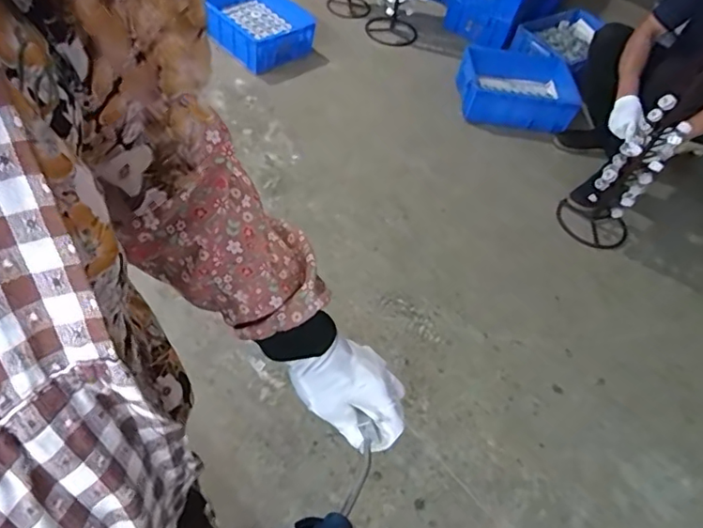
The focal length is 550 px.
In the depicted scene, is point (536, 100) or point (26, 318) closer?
point (26, 318)

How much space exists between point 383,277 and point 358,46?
1.193 m

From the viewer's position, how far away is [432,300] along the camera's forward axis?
154.7 cm

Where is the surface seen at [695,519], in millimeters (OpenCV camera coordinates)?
(737, 549, 1249)

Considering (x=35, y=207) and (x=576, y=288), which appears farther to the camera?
(x=576, y=288)

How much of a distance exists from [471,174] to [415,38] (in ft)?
2.787

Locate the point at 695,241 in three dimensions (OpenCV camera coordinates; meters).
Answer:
(1.046, -0.068, 1.772)

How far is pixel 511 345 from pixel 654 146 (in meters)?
0.657

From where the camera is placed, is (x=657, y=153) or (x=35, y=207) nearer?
(x=35, y=207)

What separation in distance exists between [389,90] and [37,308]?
83.71 inches

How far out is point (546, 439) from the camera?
4.361 ft

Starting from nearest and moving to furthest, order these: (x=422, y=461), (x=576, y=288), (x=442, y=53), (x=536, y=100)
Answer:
(x=422, y=461)
(x=576, y=288)
(x=536, y=100)
(x=442, y=53)

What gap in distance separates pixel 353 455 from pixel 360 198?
840mm

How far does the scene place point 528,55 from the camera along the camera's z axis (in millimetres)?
2170

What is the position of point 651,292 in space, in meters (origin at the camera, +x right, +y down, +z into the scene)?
(0.854, 0.082, 1.647)

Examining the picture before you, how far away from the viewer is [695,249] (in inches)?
68.74

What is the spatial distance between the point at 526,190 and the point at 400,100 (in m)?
0.604

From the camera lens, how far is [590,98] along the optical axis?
79.42 inches

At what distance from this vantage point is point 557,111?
198.8 cm

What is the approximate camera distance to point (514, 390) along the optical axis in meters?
1.397

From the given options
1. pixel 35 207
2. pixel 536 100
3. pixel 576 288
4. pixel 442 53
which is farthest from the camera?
pixel 442 53

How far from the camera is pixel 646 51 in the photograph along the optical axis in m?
1.673

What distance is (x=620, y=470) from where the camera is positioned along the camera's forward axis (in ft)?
4.301
